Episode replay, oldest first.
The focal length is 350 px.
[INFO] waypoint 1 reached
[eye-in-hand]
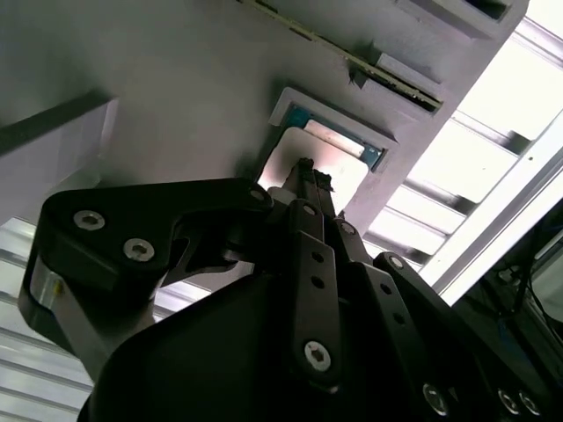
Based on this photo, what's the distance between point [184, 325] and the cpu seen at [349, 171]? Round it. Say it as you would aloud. Four inches.
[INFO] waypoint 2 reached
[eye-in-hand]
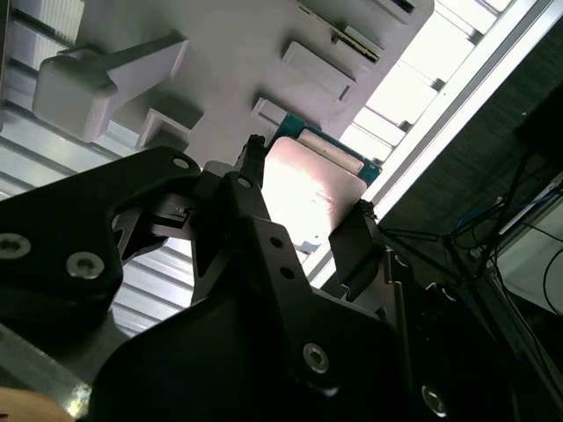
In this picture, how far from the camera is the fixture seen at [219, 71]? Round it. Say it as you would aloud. Eleven inches.
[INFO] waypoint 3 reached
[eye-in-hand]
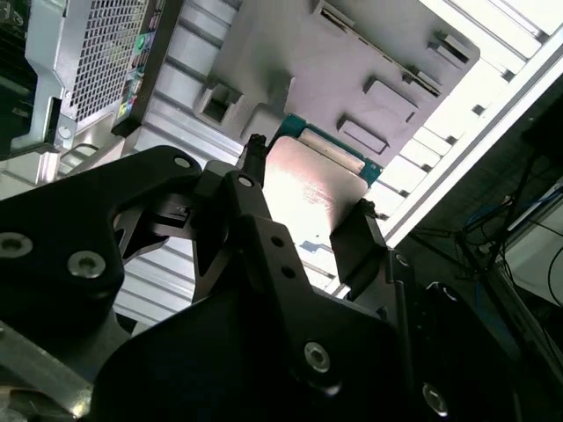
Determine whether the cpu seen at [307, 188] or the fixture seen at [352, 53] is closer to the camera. The cpu.
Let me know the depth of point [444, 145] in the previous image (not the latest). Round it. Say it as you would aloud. Twelve inches.
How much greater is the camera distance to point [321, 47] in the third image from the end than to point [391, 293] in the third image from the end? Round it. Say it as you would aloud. Two inches.
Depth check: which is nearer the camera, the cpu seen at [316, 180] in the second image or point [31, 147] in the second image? The cpu seen at [316, 180] in the second image.
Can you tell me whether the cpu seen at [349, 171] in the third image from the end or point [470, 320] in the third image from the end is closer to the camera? The cpu seen at [349, 171] in the third image from the end.
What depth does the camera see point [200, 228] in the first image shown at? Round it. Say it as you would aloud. Four inches.
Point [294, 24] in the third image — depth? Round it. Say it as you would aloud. Thirteen inches.
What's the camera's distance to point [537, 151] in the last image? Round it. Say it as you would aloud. Forty-eight inches.
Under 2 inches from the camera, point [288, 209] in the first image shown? No.
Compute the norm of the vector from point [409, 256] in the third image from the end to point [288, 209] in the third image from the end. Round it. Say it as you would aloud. Five inches.
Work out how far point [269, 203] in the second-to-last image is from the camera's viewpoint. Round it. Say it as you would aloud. Six inches.
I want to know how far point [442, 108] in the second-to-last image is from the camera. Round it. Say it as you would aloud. Eleven inches.
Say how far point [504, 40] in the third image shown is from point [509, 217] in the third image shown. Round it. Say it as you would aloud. Forty inches.
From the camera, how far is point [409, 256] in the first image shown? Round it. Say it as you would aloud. Eight inches.
